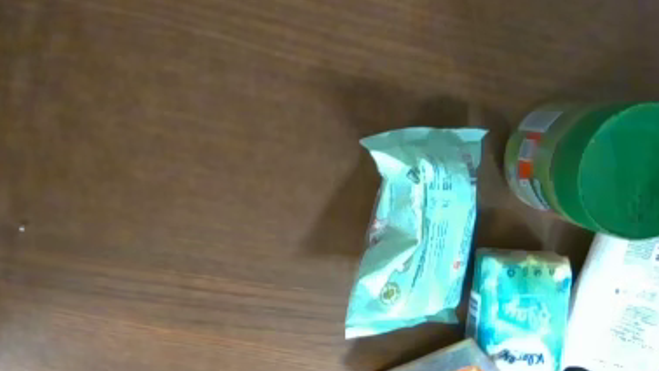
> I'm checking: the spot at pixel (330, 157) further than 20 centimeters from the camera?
Yep
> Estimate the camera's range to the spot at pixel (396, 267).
31.5 centimeters.
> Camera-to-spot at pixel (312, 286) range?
That's 35.5 centimeters.
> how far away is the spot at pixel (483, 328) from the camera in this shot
The camera is 34.8 centimeters from the spot at pixel (483, 328).
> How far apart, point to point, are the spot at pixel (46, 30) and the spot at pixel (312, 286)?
Looks like 21.9 centimeters.
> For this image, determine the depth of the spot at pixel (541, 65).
Roughly 35.4 centimeters from the viewpoint.
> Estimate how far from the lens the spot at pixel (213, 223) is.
Approximately 34.1 centimeters.
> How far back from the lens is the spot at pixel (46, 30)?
It's about 31.2 centimeters away.
